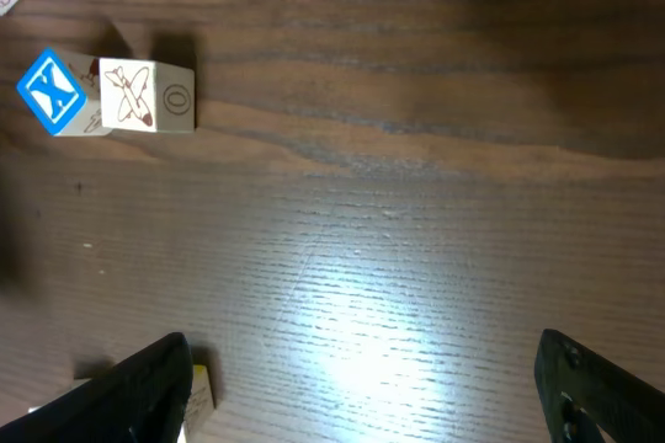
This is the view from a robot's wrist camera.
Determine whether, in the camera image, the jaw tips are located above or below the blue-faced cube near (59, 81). Below
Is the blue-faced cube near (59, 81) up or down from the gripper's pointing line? Up
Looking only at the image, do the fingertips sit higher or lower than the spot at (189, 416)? Higher
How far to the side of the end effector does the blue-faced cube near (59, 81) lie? 136 mm to the left
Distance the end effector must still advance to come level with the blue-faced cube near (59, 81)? About 118 mm
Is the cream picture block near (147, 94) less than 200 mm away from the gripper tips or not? Yep
